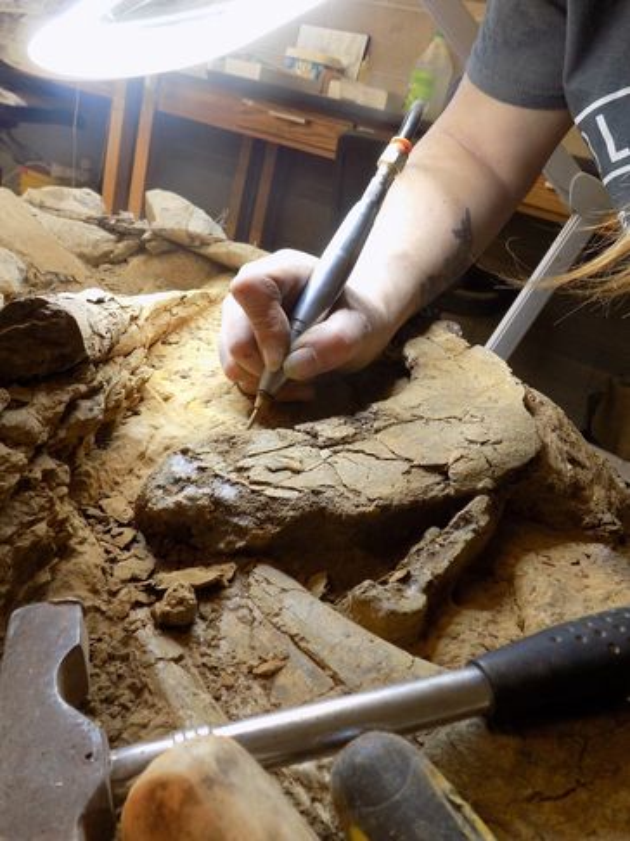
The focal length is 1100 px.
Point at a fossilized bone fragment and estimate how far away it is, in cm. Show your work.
Pixel: (352, 469)
Endpoints: (151, 535), (525, 410)
Apparent size = sqrt((525 - 151)^2 + (535 - 410)^2) = 394 px
True size ≈ 22.0 cm
Distance = focal length * true size / apparent size = 1100 * 22.0 / 394 = 61.4 cm
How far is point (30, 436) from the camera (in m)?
0.558
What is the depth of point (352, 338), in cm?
68.7
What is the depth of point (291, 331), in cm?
68.5
